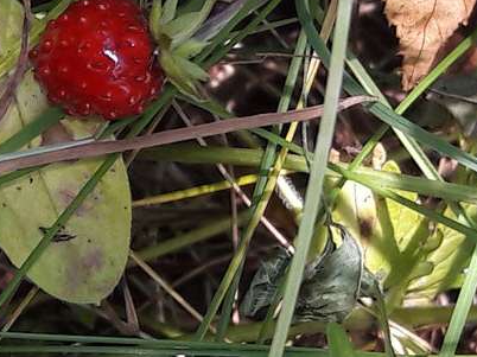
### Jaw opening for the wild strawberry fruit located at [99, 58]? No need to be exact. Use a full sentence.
The wild strawberry fruit located at [99, 58] has a width of 13 mm.

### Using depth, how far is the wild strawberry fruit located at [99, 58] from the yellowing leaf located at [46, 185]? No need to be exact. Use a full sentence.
Taking depth into account, the wild strawberry fruit located at [99, 58] and the yellowing leaf located at [46, 185] are 16 mm apart.

